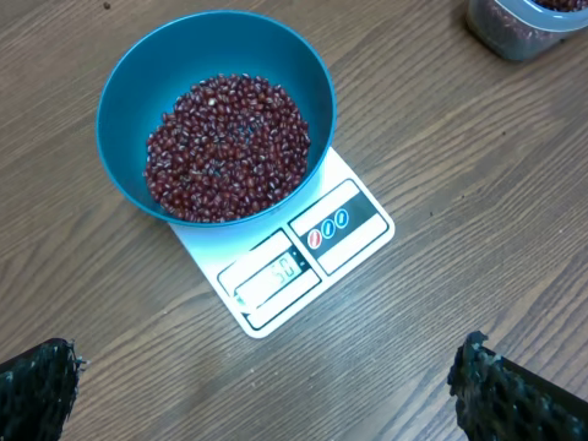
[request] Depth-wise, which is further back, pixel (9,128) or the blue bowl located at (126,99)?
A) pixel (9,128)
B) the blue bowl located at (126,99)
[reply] A
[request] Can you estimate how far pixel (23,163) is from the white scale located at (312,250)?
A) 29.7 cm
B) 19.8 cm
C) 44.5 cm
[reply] A
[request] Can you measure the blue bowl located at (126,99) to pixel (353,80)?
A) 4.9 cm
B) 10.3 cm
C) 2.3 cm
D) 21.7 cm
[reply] D
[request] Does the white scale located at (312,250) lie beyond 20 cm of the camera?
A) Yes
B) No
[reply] A
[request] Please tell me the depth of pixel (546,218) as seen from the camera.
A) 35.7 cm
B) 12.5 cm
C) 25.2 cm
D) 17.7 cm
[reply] A
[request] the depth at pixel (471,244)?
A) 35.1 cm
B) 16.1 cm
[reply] A
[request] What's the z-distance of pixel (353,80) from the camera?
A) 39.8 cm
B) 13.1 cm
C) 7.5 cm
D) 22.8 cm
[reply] A
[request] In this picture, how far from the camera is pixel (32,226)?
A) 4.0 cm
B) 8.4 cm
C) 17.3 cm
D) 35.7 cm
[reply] D
